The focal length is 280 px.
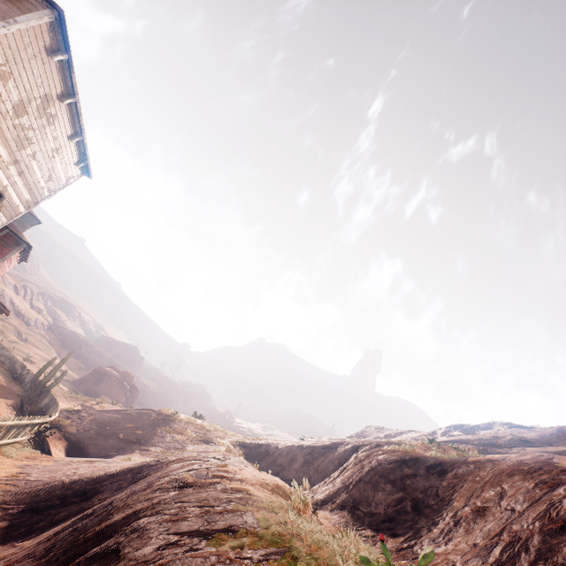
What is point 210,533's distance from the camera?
9.46 ft

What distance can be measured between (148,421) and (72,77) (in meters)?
18.3

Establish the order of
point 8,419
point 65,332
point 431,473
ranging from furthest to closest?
1. point 65,332
2. point 8,419
3. point 431,473

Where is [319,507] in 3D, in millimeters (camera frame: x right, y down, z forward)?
(1033, 6313, 7969)

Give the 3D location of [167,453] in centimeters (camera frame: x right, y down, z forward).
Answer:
(-607, 895, 1488)

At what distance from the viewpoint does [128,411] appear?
19438 millimetres

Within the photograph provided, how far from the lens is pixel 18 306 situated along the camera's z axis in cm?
5319

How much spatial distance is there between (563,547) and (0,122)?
1700 centimetres

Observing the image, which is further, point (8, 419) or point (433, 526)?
point (8, 419)

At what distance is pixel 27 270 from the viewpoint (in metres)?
72.0

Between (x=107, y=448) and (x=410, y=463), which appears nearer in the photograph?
(x=410, y=463)

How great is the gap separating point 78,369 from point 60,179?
55668 millimetres

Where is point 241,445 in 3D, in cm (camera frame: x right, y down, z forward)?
(-269, 1062, 1852)

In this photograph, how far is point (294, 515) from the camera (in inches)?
139

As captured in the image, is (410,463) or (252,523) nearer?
(252,523)

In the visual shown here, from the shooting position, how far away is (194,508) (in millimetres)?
3396

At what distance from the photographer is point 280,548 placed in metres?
2.76

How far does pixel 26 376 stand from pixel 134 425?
34.5 feet

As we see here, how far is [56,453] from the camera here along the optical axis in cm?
1259

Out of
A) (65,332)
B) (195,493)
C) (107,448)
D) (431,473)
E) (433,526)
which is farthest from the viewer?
(65,332)

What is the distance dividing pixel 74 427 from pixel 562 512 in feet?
65.4

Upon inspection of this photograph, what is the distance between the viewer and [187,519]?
10.3ft

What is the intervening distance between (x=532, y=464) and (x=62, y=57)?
17.7 meters
